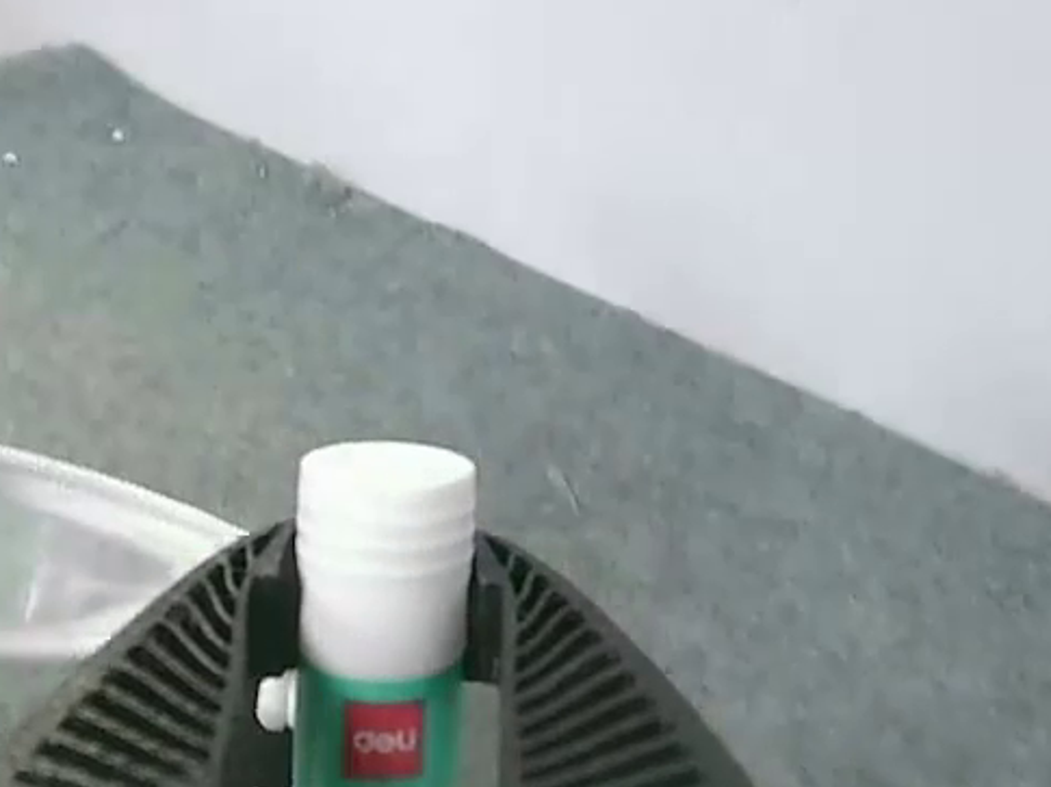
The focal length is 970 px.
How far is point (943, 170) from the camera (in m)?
0.399
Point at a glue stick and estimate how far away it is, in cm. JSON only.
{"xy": [386, 508], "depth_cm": 11.2}
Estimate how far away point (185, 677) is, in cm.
9.6
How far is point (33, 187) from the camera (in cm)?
59.5
